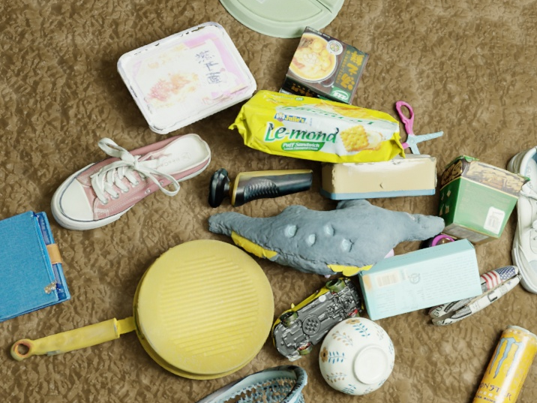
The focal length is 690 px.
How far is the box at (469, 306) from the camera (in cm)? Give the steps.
Edge pixels: (434, 324), (517, 268)
Actual size across the line of sight: about 15.7 cm
Apparent size = sqrt((517 - 434)^2 + (324 - 268)^2) = 100 px
Distance = focal length * actual size / apparent size = 690 * 15.7 / 100 = 108.3 cm
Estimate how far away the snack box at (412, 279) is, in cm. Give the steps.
Edge pixels: (362, 293), (477, 265)
Actual size across the line of sight: about 17.6 cm
Apparent size = sqrt((477 - 362)^2 + (293 - 265)^2) = 118 px
Distance = focal length * actual size / apparent size = 690 * 17.6 / 118 = 102.9 cm
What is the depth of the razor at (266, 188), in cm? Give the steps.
Edge pixels: (209, 187), (310, 187)
Actual size across the line of sight: about 15.2 cm
Apparent size = 310 - 209 = 101 px
Distance = focal length * actual size / apparent size = 690 * 15.2 / 101 = 103.8 cm
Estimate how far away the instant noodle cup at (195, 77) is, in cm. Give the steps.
Edge pixels: (133, 99), (239, 53)
Actual size across the line of sight: about 17.3 cm
Apparent size = sqrt((239 - 133)^2 + (99 - 53)^2) = 116 px
Distance = focal length * actual size / apparent size = 690 * 17.3 / 116 = 102.9 cm
